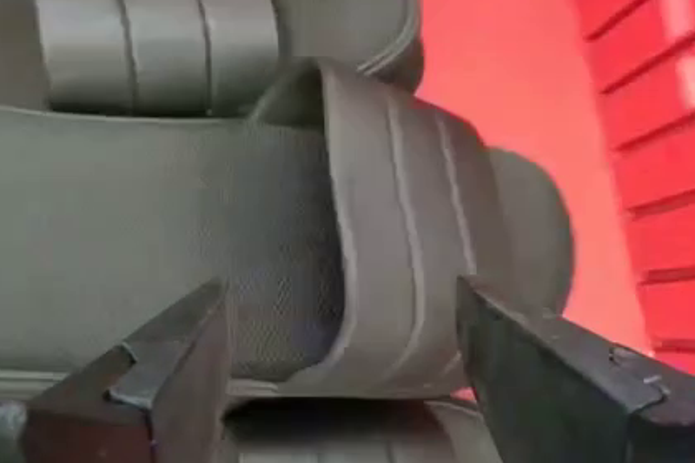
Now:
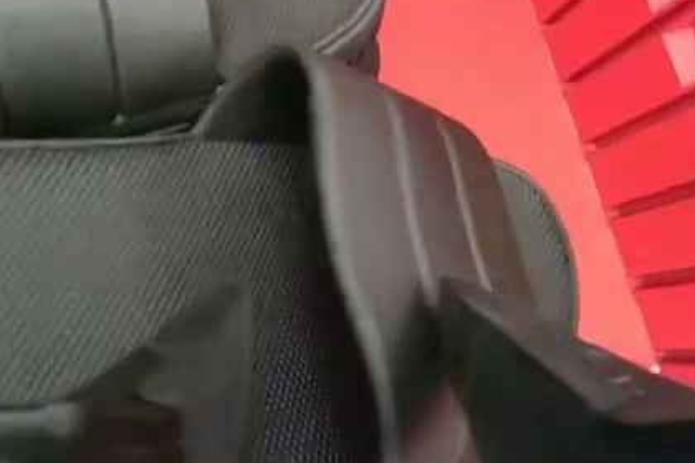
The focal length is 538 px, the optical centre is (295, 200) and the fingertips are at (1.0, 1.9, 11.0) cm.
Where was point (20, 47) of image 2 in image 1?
[151, 63]
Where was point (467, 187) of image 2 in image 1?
[455, 175]
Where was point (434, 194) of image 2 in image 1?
[428, 184]
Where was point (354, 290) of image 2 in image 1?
[350, 259]
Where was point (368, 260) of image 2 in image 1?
[364, 236]
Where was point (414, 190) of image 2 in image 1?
[409, 180]
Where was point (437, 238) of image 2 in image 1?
[429, 222]
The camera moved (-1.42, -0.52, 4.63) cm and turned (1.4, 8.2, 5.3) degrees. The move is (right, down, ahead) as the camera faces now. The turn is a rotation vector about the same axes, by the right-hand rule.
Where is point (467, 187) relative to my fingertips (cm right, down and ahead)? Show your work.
Same point in image 1: (455, 175)
Lens distortion: small
With the camera's turn undone = (455, 175) rotated by (-1.4, -8.2, -5.3) degrees = (372, 178)
Shift in x = 372 - 467 = -95 px
Pixels from centre = 372 - 295 = 77 px
Depth = (focal length * move right - pixels from centre * move ahead) / shift = (538 * (-1.42) - 77 * 4.63) / (-95) = (-763.96 - 356.51) / (-95) = -1120.47 / (-95) = 11.8 cm
Right of the camera = (x - centre x) * depth / focal length = (467 - 295) * 11.8 / 538 = 3.8 cm
Down from the camera = (y - centre y) * depth / focal length = (187 - 200) * 11.8 / 538 = -0.3 cm
Offset = (right, down, depth) - fingertips = (3.8, -0.3, 11.8) - (1.0, 1.9, 11.0) = (2.8, -2.2, 0.8) cm
If I closed now, would that point be between the fingertips? no
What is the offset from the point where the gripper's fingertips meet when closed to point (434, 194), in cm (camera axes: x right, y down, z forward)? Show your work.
Same point in image 1: (428, 184)
Lens distortion: small
With the camera's turn undone = (428, 184) rotated by (-1.4, -8.2, -5.3) degrees = (347, 189)
Shift in x = 347 - 434 = -87 px
Pixels from centre = 347 - 295 = 52 px
Depth = (focal length * move right - pixels from centre * move ahead) / shift = (538 * (-1.42) - 52 * 4.63) / (-87) = (-763.96 - 240.76) / (-87) = -1004.72 / (-87) = 11.5 cm
Right of the camera = (x - centre x) * depth / focal length = (434 - 295) * 11.5 / 538 = 3.0 cm
Down from the camera = (y - centre y) * depth / focal length = (194 - 200) * 11.5 / 538 = -0.1 cm
Offset = (right, down, depth) - fingertips = (3.0, -0.1, 11.5) - (1.0, 1.9, 11.0) = (2.0, -2.0, 0.5) cm
If I closed now, would that point be between the fingertips? maybe
